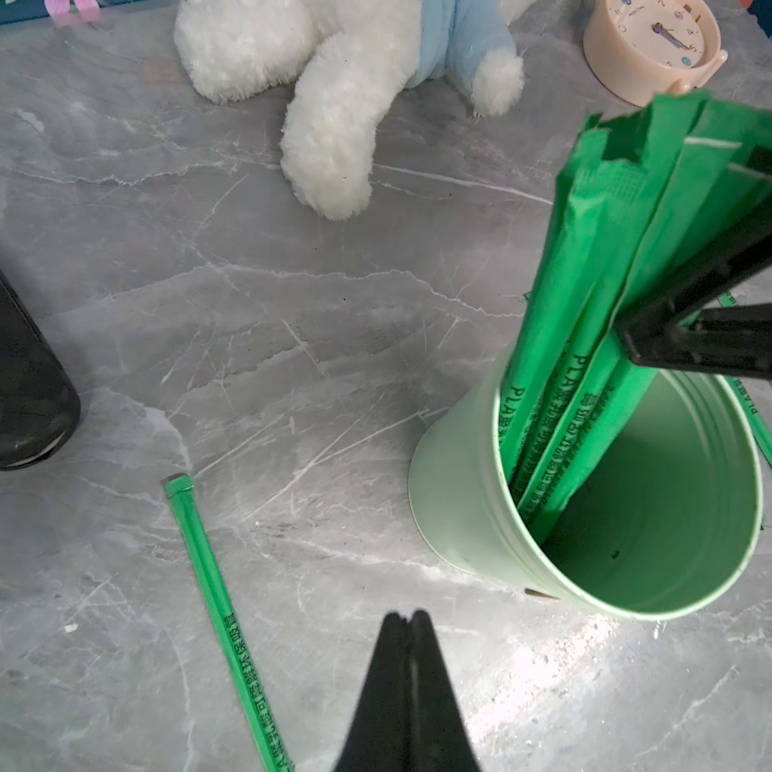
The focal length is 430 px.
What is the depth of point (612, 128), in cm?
10.0
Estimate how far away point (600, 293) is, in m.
0.117
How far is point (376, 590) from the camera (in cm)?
26.6
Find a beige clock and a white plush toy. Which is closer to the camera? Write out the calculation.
Beige clock: pixel (650, 41), depth ≈ 41.8 cm
White plush toy: pixel (363, 49), depth ≈ 28.8 cm
Comparison: 28.8 < 41.8
Closer to the camera: white plush toy
